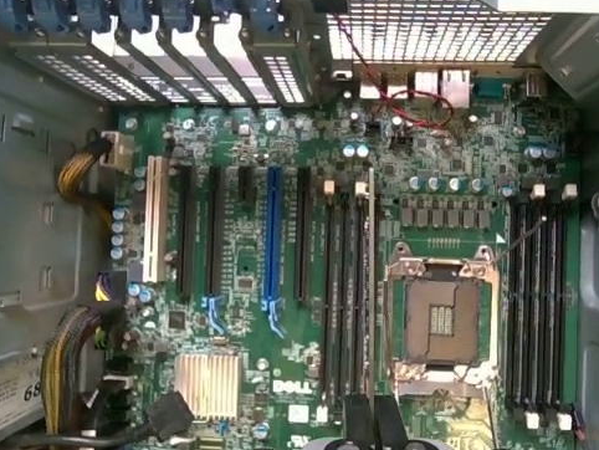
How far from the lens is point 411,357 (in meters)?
0.327

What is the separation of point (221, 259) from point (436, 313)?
0.501 feet

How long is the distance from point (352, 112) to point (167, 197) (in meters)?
0.142

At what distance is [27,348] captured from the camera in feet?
0.932

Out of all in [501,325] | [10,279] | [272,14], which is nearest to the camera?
[272,14]

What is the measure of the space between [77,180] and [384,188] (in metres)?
0.192

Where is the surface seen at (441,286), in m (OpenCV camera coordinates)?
(0.097, 0.042, 0.326)

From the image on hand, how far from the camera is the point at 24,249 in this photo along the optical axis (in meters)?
0.279

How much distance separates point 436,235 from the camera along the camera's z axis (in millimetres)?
329

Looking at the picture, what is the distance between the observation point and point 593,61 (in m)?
0.231

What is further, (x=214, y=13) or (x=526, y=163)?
(x=526, y=163)

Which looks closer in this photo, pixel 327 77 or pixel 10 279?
pixel 10 279

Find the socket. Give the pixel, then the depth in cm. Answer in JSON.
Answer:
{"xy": [441, 321], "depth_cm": 32.6}

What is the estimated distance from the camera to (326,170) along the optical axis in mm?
341

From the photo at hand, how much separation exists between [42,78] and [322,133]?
173 millimetres

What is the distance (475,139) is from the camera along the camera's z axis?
328mm

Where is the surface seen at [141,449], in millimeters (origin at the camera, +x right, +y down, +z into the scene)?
(-111, 157, 348)

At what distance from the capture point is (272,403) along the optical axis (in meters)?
0.340
